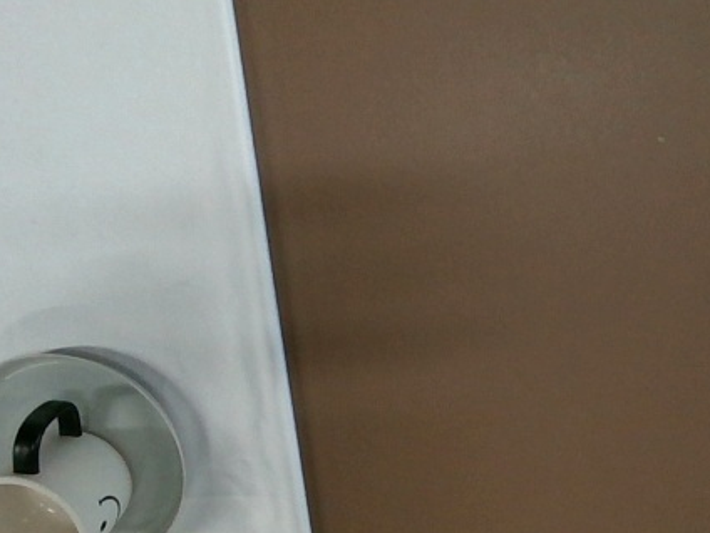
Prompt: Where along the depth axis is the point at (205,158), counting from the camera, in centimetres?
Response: 47.6cm

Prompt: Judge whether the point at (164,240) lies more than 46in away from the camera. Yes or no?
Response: no

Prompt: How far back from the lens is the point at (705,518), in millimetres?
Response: 477mm

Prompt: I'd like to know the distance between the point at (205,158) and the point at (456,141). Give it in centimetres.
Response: 17.6cm

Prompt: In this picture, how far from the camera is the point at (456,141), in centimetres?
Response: 45.3cm

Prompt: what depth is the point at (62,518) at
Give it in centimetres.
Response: 49.3cm

